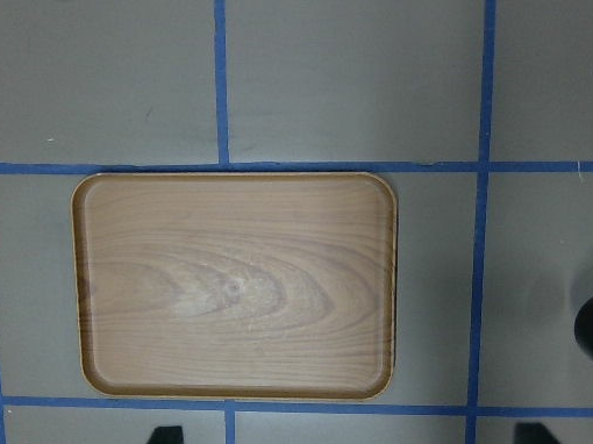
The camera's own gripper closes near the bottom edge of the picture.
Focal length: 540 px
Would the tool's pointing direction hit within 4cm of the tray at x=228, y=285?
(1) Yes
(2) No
2
